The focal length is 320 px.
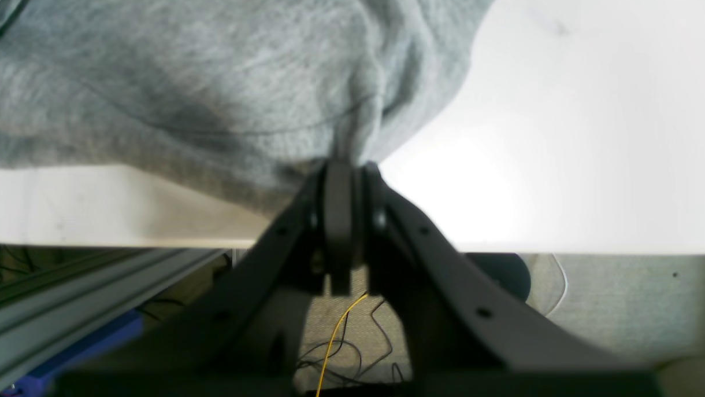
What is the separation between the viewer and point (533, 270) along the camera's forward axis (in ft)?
3.025

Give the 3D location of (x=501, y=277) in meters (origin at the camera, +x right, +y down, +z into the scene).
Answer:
(0.420, 0.222, 0.885)

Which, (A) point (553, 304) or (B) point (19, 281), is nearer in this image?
(B) point (19, 281)

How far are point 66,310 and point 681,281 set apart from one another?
1.449m

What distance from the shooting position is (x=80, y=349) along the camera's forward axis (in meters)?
0.292

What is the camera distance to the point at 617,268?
941 millimetres

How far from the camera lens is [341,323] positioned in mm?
909

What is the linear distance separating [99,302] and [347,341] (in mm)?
710

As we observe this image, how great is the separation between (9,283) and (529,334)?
1.317ft

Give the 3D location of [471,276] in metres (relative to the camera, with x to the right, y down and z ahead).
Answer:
(0.025, 0.017, 0.067)

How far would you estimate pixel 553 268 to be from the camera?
3.037 feet

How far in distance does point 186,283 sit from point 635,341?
4.447 feet

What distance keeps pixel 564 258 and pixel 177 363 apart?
110.4 cm

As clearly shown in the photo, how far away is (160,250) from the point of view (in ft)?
1.424

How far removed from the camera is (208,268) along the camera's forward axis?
0.890 m

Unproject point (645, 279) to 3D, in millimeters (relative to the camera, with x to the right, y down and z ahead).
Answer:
(894, 246, 948)

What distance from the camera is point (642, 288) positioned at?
949 millimetres

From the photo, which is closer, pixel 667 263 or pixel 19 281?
pixel 19 281

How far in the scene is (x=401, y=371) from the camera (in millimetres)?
929

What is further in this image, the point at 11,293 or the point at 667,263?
the point at 667,263

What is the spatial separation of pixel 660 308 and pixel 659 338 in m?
0.095
